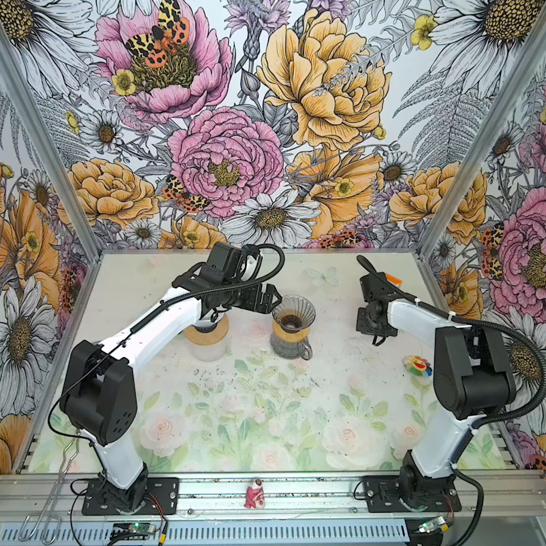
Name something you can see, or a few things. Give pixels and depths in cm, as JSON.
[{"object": "pink small figurine", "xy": [255, 495], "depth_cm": 71.7}]
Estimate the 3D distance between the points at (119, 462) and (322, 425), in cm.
48.8
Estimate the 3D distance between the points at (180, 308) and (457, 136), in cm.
91.4
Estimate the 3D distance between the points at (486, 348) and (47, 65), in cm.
109.0
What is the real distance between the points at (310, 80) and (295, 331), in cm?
63.3
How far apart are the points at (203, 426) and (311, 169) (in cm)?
77.8
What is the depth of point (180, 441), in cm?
83.3
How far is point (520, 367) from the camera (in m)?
0.850
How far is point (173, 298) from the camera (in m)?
0.579
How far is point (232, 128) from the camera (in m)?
0.945
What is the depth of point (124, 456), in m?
0.591
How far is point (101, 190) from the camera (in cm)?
108.8
